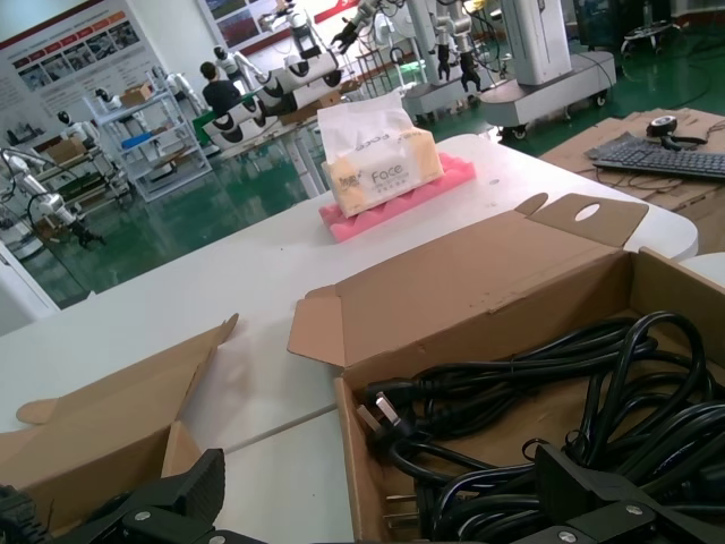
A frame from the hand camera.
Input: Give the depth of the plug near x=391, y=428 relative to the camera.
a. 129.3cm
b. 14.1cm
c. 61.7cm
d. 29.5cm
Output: d
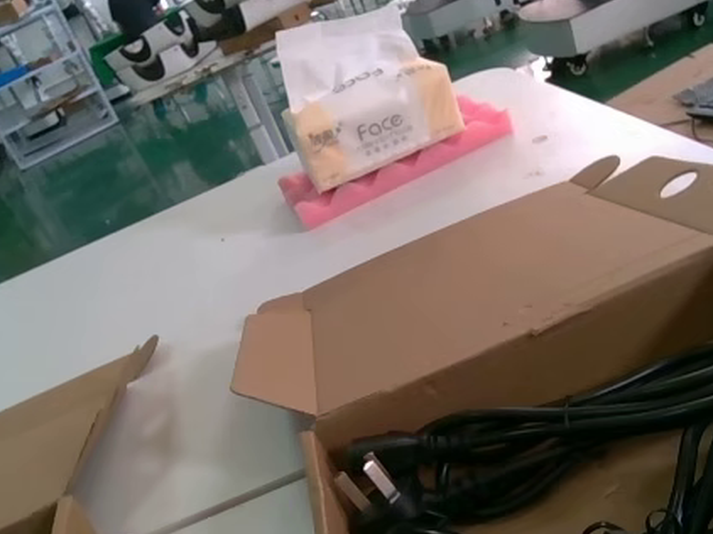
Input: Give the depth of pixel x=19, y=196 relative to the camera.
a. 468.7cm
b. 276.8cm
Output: a
